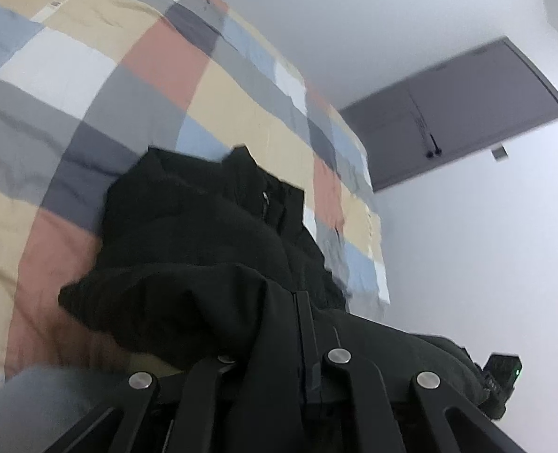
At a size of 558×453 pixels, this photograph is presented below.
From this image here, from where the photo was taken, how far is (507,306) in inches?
43.78

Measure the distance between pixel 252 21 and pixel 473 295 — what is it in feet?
7.231

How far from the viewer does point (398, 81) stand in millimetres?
2090

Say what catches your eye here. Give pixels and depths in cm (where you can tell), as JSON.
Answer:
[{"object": "bed", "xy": [53, 64]}, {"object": "grey door", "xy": [453, 129], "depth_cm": 164.4}, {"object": "black jacket", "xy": [213, 247]}]

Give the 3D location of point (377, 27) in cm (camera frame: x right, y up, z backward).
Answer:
(71.5, 145.1, -167.2)

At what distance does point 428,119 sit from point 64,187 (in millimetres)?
2142

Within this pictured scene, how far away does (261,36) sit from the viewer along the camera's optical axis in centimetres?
95.2

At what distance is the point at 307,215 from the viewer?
2.574ft

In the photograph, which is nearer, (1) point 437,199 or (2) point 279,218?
(2) point 279,218

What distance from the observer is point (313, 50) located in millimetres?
1882

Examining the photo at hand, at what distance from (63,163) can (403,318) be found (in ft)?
5.428

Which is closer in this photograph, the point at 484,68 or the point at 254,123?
the point at 254,123

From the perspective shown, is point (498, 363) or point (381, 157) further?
point (381, 157)

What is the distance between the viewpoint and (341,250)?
88.9cm

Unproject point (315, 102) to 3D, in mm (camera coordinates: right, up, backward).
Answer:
(151, 514, -1123)

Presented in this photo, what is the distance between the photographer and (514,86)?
4.535 feet

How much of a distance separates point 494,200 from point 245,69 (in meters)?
1.495

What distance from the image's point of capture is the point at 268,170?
27.76 inches
